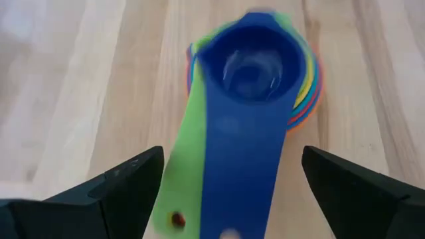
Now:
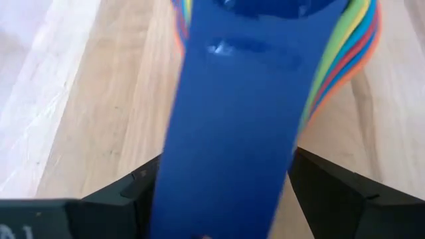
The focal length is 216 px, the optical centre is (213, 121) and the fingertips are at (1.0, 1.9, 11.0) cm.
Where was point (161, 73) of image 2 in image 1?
[172, 90]
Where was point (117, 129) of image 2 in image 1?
[141, 134]
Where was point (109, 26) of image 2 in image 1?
[128, 51]
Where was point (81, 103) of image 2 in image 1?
[112, 113]
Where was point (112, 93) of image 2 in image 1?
[136, 105]
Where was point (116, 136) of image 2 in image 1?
[141, 139]
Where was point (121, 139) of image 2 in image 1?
[145, 142]
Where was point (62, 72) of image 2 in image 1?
[94, 90]
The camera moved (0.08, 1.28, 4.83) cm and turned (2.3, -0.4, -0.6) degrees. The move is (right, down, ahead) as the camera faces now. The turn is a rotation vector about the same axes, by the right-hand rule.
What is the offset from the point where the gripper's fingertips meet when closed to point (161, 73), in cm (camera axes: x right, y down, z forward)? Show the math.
In image 1: (172, 90)
Lens distortion: small
Without the rotation = (172, 90) rotated by (-2.3, 0.4, 0.6) degrees = (174, 98)
Disparity in y = 98 - 73 = 25 px
Pixels from centre = 98 - 121 = -23 px
Depth = (focal length * move down - pixels from centre * move ahead) / disparity = (216 * 1.28 - (-23) * 4.83) / 25 = (276.48 - (-111.09)) / 25 = 387.57 / 25 = 15.5 cm
Right of the camera = (x - centre x) * depth / focal length = (161 - 213) * 15.5 / 216 = -3.7 cm
Down from the camera = (y - centre y) * depth / focal length = (73 - 121) * 15.5 / 216 = -3.4 cm
Offset = (right, down, depth) - fingertips = (-3.7, -3.4, 15.5) - (1.0, 1.9, 11.0) = (-4.7, -5.3, 4.5) cm
Between the fingers? no
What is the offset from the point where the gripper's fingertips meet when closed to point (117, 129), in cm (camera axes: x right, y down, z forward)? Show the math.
In image 1: (141, 134)
Lens distortion: small
Without the rotation = (141, 134) rotated by (-2.3, 0.4, 0.6) degrees = (142, 142)
Disparity in x = 142 - 117 = 25 px
Pixels from centre = 142 - 213 = -71 px
Depth = (focal length * move right - pixels from centre * move ahead) / disparity = (216 * 0.08 - (-71) * 4.83) / 25 = (17.28 - (-342.93)) / 25 = 360.21 / 25 = 14.4 cm
Right of the camera = (x - centre x) * depth / focal length = (117 - 213) * 14.4 / 216 = -6.4 cm
Down from the camera = (y - centre y) * depth / focal length = (129 - 121) * 14.4 / 216 = 0.5 cm
Offset = (right, down, depth) - fingertips = (-6.4, 0.5, 14.4) - (1.0, 1.9, 11.0) = (-7.4, -1.4, 3.4) cm
Between the fingers? no
